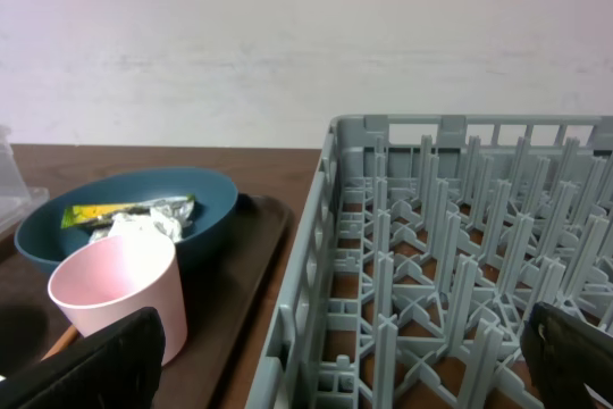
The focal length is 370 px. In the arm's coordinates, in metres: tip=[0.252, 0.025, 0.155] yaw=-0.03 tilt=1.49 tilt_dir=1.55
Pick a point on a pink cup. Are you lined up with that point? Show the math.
Pink cup: at (117, 277)
Where the gripper would land, going straight down: below the image
Offset right in the image ≈ -0.172 m
Offset up in the image ≈ 0.146 m
Image right, in the arm's axes = (cos(yaw), sin(yaw)) = (cos(-0.03), sin(-0.03)) = (1.000, -0.030)
Image up, in the arm's axes = (-sin(yaw), cos(yaw)) = (0.030, 1.000)
Move = offset right × image right + offset up × image up = -0.172 × (1.000, -0.030) + 0.146 × (0.030, 1.000) = (-0.168, 0.151) m
Goal = tip + move = (0.252, 0.025) + (-0.168, 0.151) = (0.084, 0.176) m
Distance to move = √((-0.168)² + 0.151²) = 0.226 m
Lined up (within 0.02 m)? 0.226 ≥ 0.02, so no
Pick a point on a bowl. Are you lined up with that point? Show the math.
Bowl: at (47, 243)
Where the gripper would land, going straight down: below the image
Offset right in the image ≈ -0.293 m
Offset up in the image ≈ 0.225 m
Image right, in the arm's axes = (cos(yaw), sin(yaw)) = (cos(-0.03), sin(-0.03)) = (1.000, -0.030)
Image up, in the arm's axes = (-sin(yaw), cos(yaw)) = (0.030, 1.000)
Move = offset right × image right + offset up × image up = -0.293 × (1.000, -0.030) + 0.225 × (0.030, 1.000) = (-0.286, 0.234) m
Goal = tip + move = (0.252, 0.025) + (-0.286, 0.234) = (-0.034, 0.259) m
Distance to move = √((-0.286)² + 0.234²) = 0.370 m
Lined up (within 0.02 m)? 0.370 ≥ 0.02, so no
